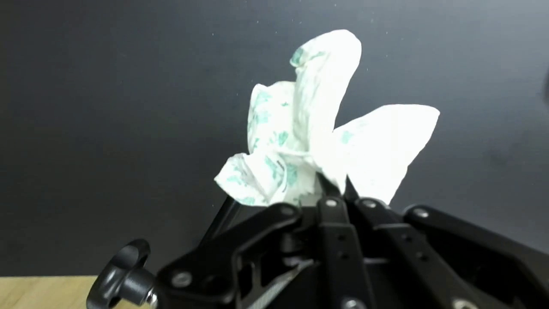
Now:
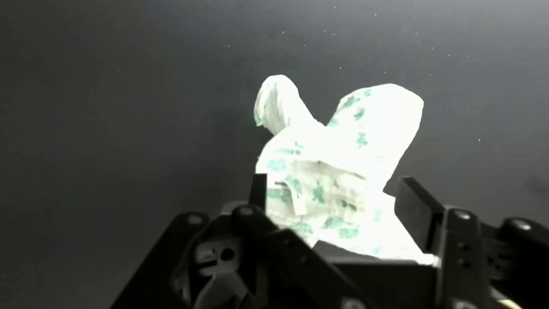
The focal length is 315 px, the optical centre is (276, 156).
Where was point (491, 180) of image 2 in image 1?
[451, 152]
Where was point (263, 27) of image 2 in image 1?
[240, 20]
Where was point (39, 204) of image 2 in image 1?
[58, 171]
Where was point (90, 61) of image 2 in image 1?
[100, 50]
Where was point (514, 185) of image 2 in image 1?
[473, 157]
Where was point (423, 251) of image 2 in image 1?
moved
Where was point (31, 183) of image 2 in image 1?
[51, 153]
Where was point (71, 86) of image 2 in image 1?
[85, 71]
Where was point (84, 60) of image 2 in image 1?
[95, 50]
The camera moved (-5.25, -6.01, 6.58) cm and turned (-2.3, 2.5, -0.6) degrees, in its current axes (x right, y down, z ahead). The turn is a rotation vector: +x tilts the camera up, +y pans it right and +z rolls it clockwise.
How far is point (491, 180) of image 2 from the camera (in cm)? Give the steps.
Same point in image 1: (451, 152)
Lens distortion: small
Without the rotation = (451, 152) rotated by (2.3, -2.5, 0.6) degrees = (434, 141)
Shift in x = 434 - 491 = -57 px
Pixels from centre = 434 - 276 = 158 px
Depth = (focal length × move right - pixels from centre × move ahead) / shift = (315 × (-5.25) - 158 × 6.58) / (-57) = (-1653.75 - 1039.64) / (-57) = -2693.39 / (-57) = 47.3 cm
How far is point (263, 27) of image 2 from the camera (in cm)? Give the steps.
Same point in image 1: (240, 20)
Lens distortion: small
Without the rotation = (240, 20) rotated by (2.3, -2.5, 0.6) degrees = (227, 3)
Shift in x = 227 - 263 = -36 px
Pixels from centre = 227 - 276 = -49 px
Depth = (focal length × move right - pixels from centre × move ahead) / shift = (315 × (-5.25) - (-49) × 6.58) / (-36) = (-1653.75 - (-322.42)) / (-36) = -1331.33 / (-36) = 37.0 cm
